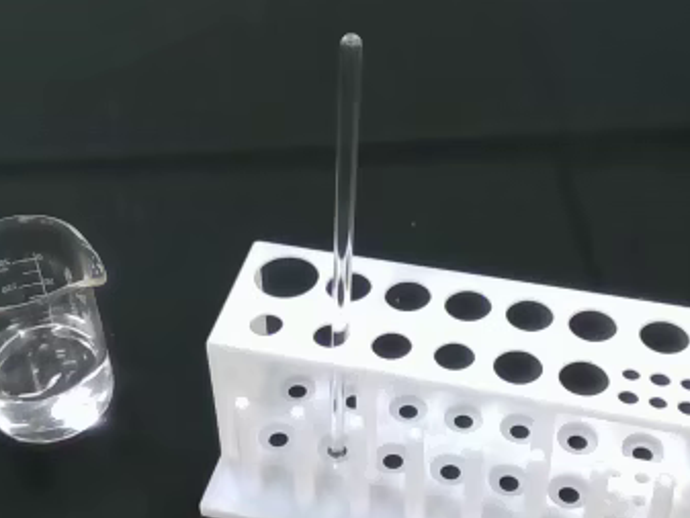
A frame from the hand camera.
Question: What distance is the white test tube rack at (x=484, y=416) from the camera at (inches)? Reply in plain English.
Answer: The white test tube rack at (x=484, y=416) has a depth from the camera of 22.0 in.

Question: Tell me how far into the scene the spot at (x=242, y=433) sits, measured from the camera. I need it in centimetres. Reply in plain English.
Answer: Relative to the camera, the spot at (x=242, y=433) sits at a depth of 57.3 cm.

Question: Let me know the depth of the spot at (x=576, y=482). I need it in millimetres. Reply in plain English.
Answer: Along the camera's viewing axis, the spot at (x=576, y=482) is 558 mm out.

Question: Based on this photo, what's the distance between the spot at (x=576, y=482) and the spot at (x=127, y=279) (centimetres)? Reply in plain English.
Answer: Between the spot at (x=576, y=482) and the spot at (x=127, y=279), the distance is 29.6 cm.

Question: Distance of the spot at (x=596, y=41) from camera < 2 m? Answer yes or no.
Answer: Yes.

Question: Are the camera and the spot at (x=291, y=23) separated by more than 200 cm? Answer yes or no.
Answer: No.

